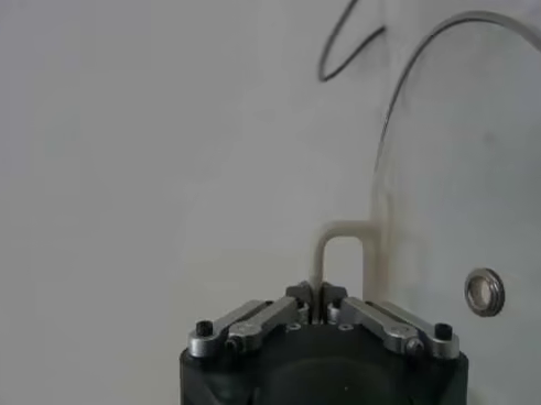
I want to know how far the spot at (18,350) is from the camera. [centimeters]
58.5 centimeters.
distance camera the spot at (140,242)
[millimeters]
579 millimeters.
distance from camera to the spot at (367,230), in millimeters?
569 millimeters.
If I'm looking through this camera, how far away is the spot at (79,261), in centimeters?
58.0 centimeters.
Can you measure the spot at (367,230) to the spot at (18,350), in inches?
22.8 inches.
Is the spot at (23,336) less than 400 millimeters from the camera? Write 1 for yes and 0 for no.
0
